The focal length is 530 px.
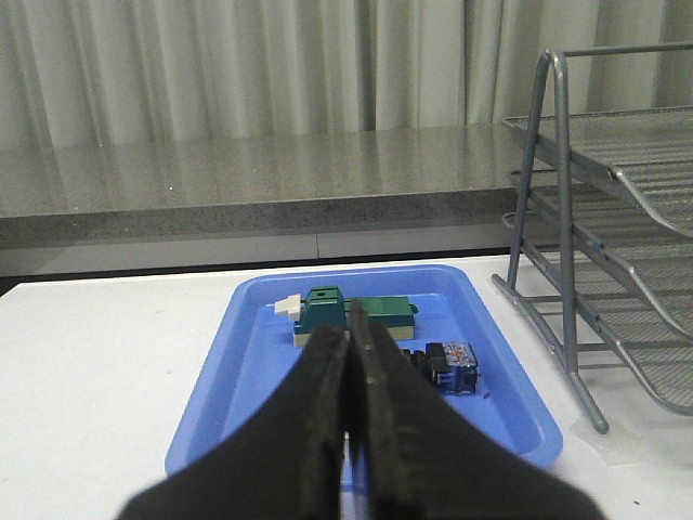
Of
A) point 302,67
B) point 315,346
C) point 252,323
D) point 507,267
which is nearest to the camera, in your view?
point 315,346

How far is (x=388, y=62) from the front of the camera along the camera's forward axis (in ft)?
3.904

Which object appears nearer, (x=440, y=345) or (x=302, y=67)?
(x=440, y=345)

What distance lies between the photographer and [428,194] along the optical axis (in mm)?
704

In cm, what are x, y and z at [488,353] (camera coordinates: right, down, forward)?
(12.2, 10.2, 46.1)

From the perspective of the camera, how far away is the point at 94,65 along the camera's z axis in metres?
1.195

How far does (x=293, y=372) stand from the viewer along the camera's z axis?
97 millimetres

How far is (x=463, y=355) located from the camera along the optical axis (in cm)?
44.5

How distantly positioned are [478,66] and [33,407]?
1.069 meters

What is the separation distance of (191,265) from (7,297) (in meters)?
0.231

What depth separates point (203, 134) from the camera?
1252 millimetres

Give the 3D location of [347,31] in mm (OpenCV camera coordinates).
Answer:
(-1, -447, 1168)

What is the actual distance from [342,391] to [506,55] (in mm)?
1225

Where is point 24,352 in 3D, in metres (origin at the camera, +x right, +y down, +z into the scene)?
(-0.335, 0.121, 0.556)

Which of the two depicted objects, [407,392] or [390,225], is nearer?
[407,392]

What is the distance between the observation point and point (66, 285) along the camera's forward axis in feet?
2.359

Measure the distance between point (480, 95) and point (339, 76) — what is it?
325 millimetres

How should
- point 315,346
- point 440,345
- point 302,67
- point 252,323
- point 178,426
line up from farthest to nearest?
point 302,67, point 252,323, point 440,345, point 178,426, point 315,346

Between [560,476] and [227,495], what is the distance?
14.05 inches

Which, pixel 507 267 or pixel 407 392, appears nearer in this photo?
pixel 407 392

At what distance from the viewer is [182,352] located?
0.537 metres

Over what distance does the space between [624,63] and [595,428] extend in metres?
1.035

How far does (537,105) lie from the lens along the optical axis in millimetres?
487
